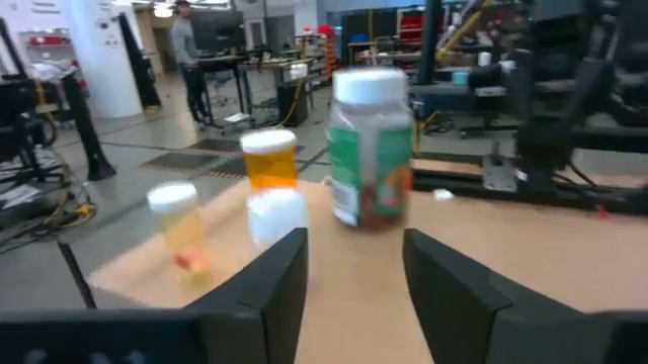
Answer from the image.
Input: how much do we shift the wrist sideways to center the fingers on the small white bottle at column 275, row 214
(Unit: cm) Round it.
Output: 4 cm to the left
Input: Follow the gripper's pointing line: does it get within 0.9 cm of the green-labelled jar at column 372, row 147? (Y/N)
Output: N
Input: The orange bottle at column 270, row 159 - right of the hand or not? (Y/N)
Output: N
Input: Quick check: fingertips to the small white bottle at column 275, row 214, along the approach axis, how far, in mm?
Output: 56 mm
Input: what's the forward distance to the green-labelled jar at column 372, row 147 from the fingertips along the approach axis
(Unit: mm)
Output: 122 mm
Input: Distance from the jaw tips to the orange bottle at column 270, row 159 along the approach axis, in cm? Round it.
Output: 16 cm
